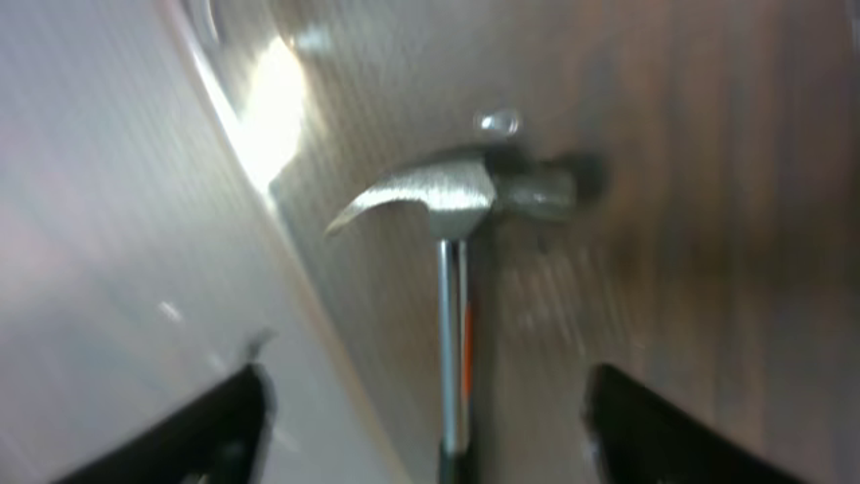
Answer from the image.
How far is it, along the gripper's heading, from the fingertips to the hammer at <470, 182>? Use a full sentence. Only counting the approach direction, the hammer at <470, 182> is forward of the fingertip plane by 3.7 centimetres.
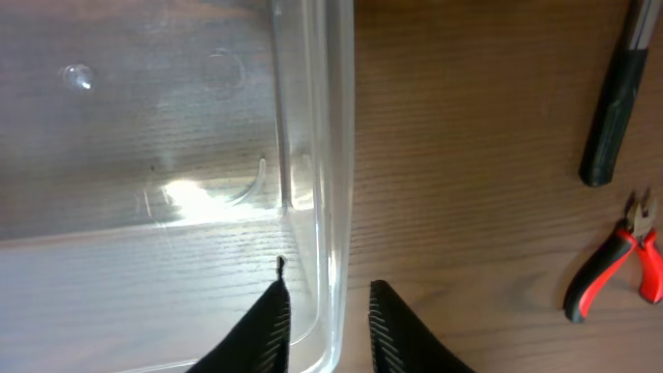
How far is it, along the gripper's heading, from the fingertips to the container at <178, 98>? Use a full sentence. Only counting the approach direction, the container at <178, 98> is forward of the fingertip plane by 9.1 centimetres.
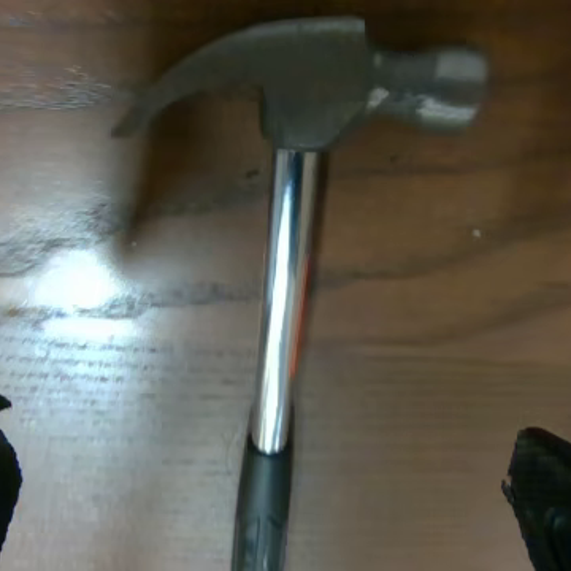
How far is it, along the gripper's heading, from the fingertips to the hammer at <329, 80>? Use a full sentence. Only counting the approach direction, the hammer at <329, 80> is forward of the fingertip plane by 2.5 centimetres.
